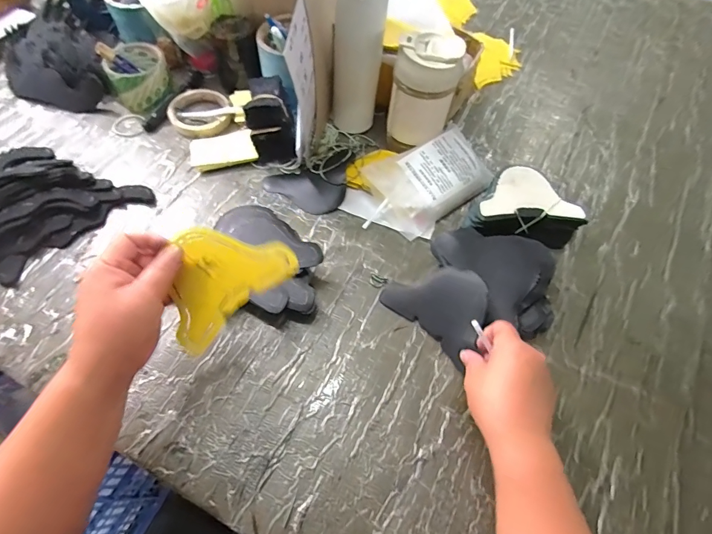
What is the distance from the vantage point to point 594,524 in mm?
357

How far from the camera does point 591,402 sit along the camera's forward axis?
0.411 m

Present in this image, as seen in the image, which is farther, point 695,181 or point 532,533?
point 695,181

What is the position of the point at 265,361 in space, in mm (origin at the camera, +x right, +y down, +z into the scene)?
(-100, 104, 416)

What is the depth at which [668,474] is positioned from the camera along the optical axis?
0.379m

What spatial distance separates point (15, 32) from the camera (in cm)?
62.3

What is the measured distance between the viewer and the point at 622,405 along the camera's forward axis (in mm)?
411

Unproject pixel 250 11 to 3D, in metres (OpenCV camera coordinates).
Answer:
(-0.154, -0.370, 0.556)

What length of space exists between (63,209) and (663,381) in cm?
74.1

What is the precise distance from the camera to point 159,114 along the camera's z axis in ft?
1.934

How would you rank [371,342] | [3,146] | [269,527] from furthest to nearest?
[3,146]
[371,342]
[269,527]

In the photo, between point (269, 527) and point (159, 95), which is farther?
point (159, 95)

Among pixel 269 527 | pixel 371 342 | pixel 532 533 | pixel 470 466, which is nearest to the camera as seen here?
pixel 532 533

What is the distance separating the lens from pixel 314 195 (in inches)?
21.30

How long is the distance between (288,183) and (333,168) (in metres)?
0.068

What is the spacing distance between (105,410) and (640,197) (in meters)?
0.690

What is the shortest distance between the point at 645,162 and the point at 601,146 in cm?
6.7

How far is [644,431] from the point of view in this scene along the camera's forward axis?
397 millimetres

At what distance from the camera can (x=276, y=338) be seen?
431 millimetres

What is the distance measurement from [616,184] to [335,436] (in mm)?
528

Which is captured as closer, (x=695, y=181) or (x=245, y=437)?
(x=245, y=437)

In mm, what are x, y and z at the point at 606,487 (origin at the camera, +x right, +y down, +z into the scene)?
(240, 211, 371)

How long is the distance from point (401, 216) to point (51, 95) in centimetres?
57.9
